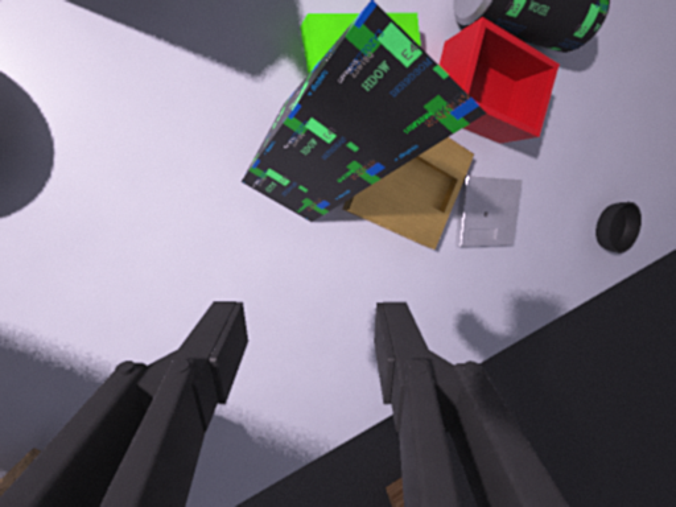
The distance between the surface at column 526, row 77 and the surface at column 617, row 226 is 26 centimetres.
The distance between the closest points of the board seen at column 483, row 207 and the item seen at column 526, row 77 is 4 centimetres.
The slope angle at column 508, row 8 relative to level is 50 degrees.
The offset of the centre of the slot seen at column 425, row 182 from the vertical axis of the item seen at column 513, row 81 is 10 centimetres.
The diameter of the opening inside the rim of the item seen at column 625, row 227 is 6 centimetres.
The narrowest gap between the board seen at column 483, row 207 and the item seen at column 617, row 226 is 15 centimetres.
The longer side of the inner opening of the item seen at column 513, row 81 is 8 centimetres.
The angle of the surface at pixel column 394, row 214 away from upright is 90 degrees.
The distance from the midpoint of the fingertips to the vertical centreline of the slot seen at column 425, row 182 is 16 centimetres.
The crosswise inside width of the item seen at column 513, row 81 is 5 centimetres.
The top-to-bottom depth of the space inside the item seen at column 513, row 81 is 4 centimetres.
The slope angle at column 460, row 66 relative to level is 90 degrees.
